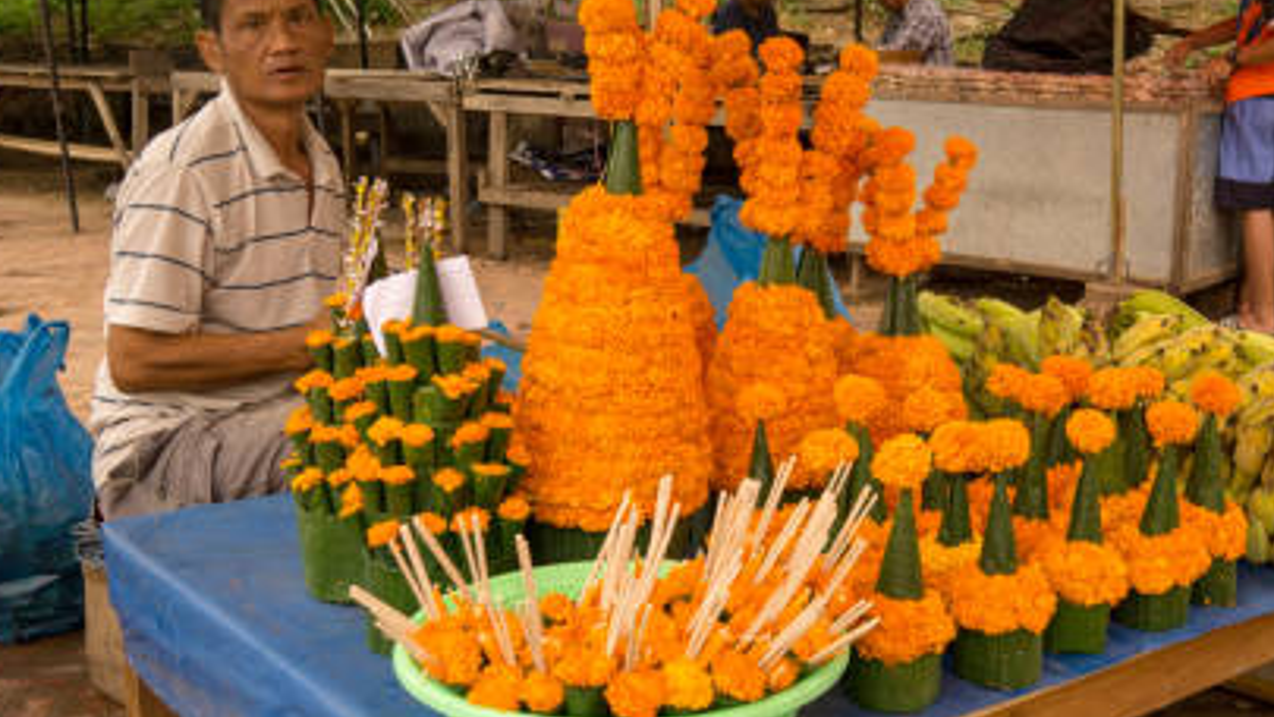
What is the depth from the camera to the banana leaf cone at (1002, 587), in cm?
175.7
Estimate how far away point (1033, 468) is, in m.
1.954
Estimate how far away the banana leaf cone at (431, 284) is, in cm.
189.8
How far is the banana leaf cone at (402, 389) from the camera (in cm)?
177.0
